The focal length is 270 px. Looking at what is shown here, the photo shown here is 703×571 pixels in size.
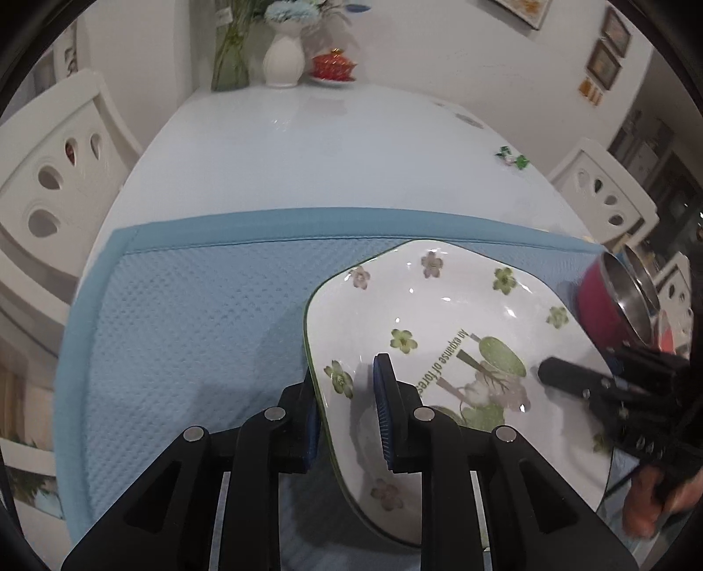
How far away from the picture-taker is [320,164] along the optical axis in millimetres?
274

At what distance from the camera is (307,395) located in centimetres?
8.9

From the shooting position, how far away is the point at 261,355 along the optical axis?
0.464 feet

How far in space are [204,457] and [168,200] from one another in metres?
0.24

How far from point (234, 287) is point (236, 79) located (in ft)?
1.82

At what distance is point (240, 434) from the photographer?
0.215 ft

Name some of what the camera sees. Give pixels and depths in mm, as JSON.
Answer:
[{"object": "blue mat", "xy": [189, 316], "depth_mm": 143}, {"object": "floral plate", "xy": [457, 333], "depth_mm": 157}]

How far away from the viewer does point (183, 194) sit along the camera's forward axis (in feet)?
0.71

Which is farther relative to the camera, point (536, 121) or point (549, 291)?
point (536, 121)

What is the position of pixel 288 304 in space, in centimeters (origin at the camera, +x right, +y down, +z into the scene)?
(-3.7, 0.7, 16.2)

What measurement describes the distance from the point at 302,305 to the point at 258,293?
0.097 ft

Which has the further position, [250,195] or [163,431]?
[250,195]

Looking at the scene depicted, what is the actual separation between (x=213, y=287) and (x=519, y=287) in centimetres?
21.3

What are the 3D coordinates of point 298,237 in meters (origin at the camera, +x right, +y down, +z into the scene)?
(-0.037, -0.041, 0.192)

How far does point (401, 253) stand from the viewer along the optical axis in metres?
0.16

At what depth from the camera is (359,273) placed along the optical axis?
0.14 metres

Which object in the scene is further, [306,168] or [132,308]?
[306,168]

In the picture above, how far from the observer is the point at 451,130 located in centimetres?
45.6
